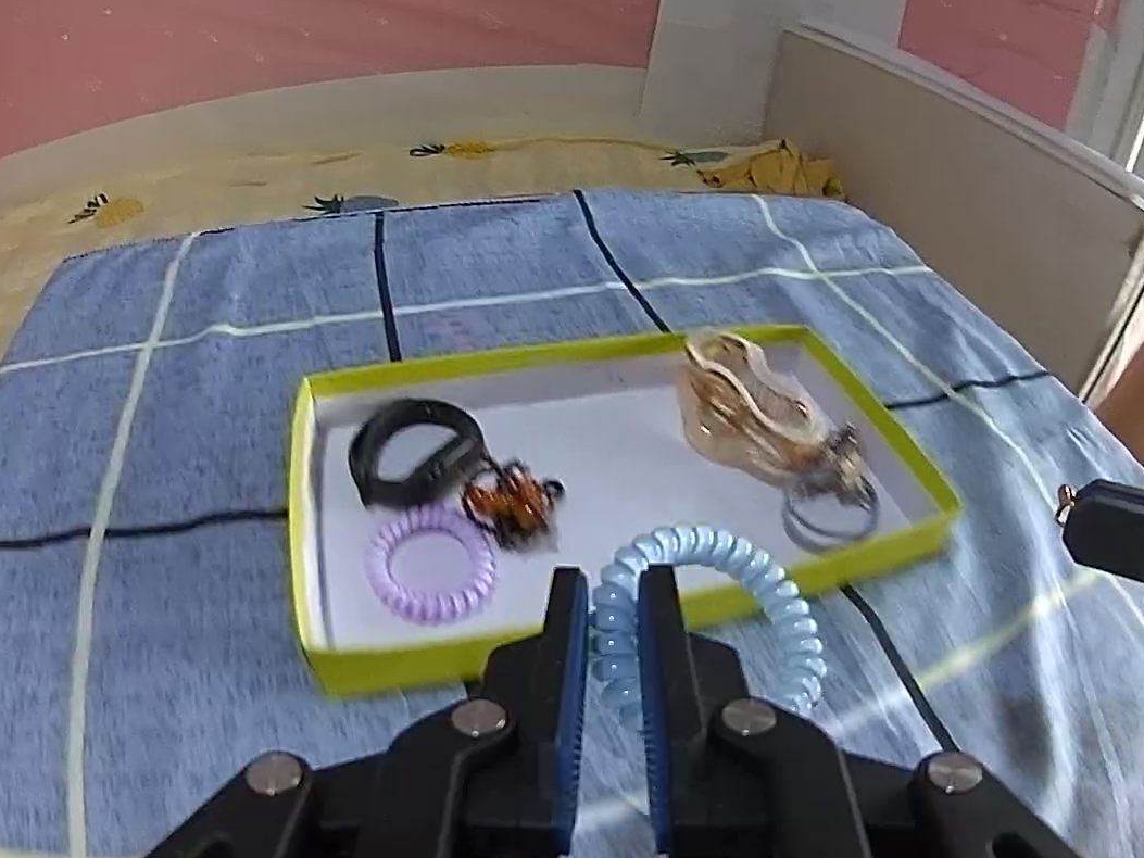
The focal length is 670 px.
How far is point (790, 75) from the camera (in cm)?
131.1
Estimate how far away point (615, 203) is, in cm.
52.3
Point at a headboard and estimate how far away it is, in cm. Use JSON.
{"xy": [945, 158], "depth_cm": 95.6}
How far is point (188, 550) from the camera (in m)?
0.244
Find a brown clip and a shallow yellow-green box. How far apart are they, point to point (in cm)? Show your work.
Brown clip: at (516, 505), depth: about 26.1 cm
Shallow yellow-green box: at (902, 434), depth: about 31.1 cm
Offset across the image: about 18.5 cm
Depth offset = 31.1 - 26.1 = 5.0 cm
Straight-line distance = sqrt(offset across the image^2 + depth offset^2) = sqrt(18.5^2 + 5.0^2) = 19.2 cm
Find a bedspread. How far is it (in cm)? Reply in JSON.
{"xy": [130, 646], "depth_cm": 20.2}
